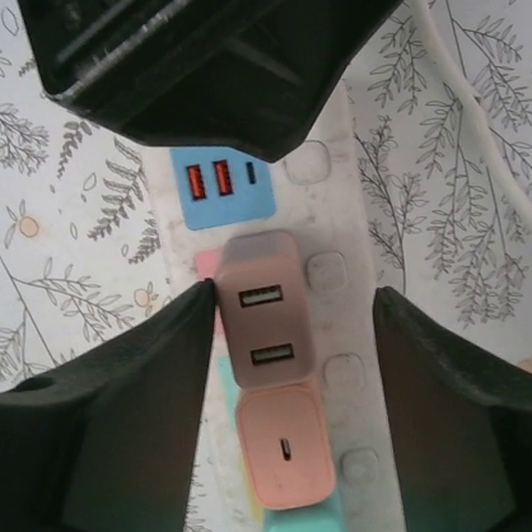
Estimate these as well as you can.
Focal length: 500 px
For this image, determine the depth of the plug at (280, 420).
153 millimeters.
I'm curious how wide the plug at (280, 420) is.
26 millimeters.
